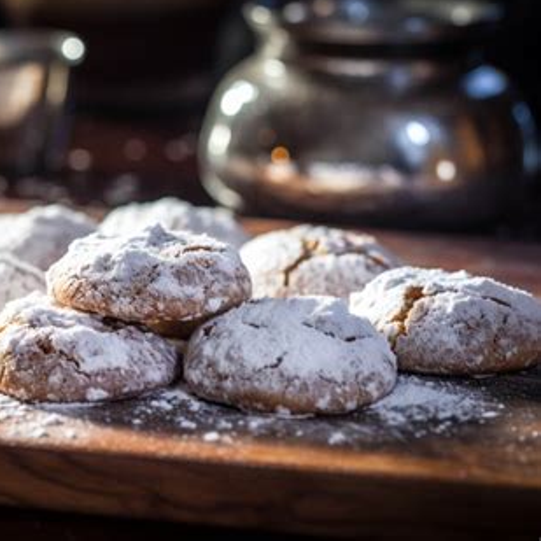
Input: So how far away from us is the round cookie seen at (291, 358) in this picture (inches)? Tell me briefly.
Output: Approximately 19.2 in.
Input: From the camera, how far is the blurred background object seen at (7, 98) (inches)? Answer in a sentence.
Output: I'd say 32.3 in.
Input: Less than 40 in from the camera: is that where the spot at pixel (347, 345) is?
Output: yes
